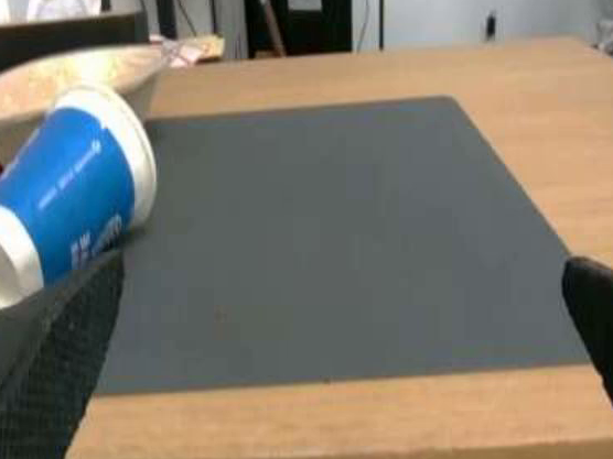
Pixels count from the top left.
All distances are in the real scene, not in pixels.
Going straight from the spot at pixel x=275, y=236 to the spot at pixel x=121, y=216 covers 10.4 centimetres.
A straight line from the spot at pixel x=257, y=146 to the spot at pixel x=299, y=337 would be 25.7 centimetres long.
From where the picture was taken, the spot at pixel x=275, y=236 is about 37.4 centimetres away.
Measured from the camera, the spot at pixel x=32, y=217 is 29.6 centimetres away.
